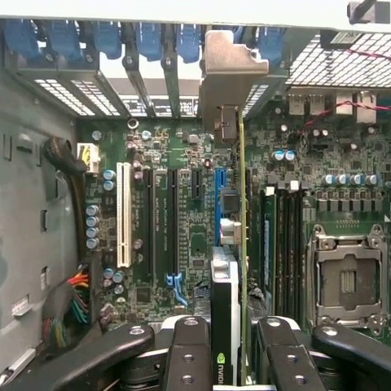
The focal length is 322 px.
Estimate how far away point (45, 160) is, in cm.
21.6
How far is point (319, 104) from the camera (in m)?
0.270
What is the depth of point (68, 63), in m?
0.165
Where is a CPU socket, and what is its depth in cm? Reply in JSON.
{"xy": [348, 281], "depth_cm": 28.8}
